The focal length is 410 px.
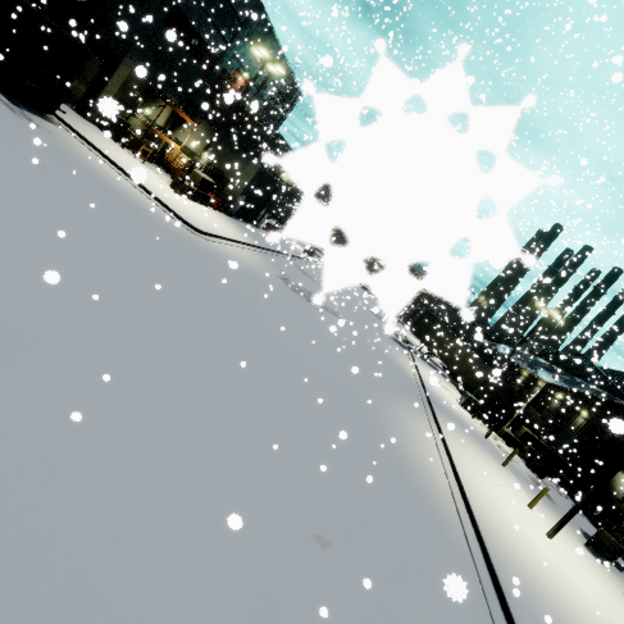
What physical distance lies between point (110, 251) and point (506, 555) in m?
13.8

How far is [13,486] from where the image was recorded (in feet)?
14.5

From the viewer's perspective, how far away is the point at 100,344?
24.7 feet

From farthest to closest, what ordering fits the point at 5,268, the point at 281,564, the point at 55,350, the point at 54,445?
1. the point at 5,268
2. the point at 55,350
3. the point at 281,564
4. the point at 54,445

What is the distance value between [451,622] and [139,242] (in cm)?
1300

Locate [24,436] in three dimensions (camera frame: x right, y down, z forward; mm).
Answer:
(-3416, 1465, 4987)

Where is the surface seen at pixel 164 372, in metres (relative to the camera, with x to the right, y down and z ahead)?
(-2.91, 1.17, 8.19)

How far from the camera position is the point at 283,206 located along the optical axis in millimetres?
75810

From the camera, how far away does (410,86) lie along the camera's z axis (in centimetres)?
22

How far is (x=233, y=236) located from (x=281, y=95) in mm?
25814

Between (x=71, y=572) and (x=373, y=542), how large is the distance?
5.72 m

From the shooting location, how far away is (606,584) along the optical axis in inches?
660

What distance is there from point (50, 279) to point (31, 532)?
2.75m

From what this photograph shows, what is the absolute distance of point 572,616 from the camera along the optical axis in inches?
436

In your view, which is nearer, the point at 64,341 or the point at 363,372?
the point at 64,341

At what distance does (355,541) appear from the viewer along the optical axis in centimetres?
782

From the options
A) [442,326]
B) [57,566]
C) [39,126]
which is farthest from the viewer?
[442,326]

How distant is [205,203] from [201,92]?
35.3 ft

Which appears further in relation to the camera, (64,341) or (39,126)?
(39,126)

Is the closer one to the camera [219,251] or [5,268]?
[5,268]

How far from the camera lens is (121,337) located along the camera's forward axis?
8.17 metres

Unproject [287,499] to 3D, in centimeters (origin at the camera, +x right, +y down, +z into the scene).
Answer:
(-43, 331, 748)

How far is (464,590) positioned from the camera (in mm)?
2781
